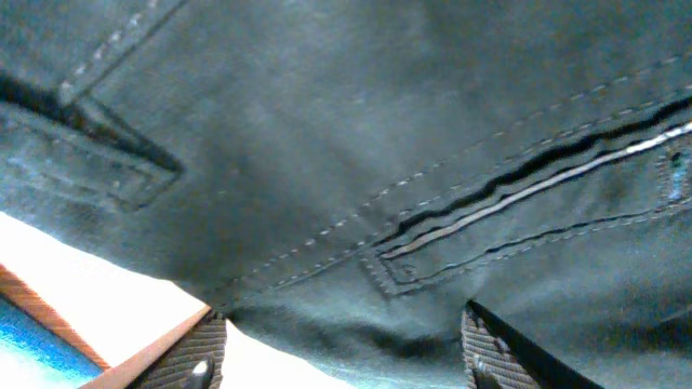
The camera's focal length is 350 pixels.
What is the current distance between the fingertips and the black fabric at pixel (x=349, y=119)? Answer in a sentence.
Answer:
The straight-line distance between the gripper tips and the black fabric at pixel (x=349, y=119) is 56 millimeters.
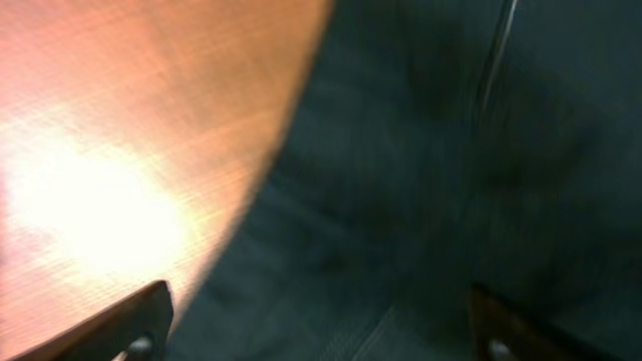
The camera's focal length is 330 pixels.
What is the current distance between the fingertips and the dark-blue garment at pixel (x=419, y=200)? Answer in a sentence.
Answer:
The straight-line distance between the gripper tips and the dark-blue garment at pixel (x=419, y=200) is 114 millimeters.
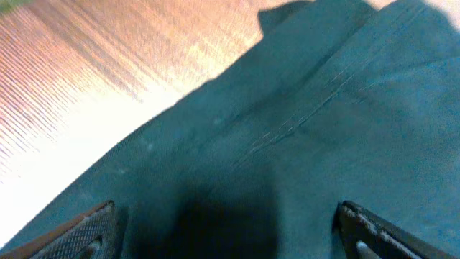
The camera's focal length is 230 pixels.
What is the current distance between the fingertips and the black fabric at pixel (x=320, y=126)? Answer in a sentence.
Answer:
The straight-line distance between the gripper tips and the black fabric at pixel (x=320, y=126) is 86 millimeters.
